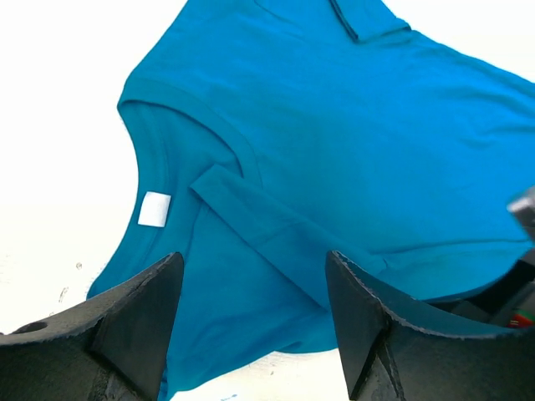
which direction does the teal-blue soft cloth t-shirt located at 303,129 need to be dragged to reach the white label located at 155,206, right or left?
Left
If the robot picked up the teal-blue soft cloth t-shirt located at 303,129 and carried it over to the white label located at 155,206, would it move up or down in the image?
Down
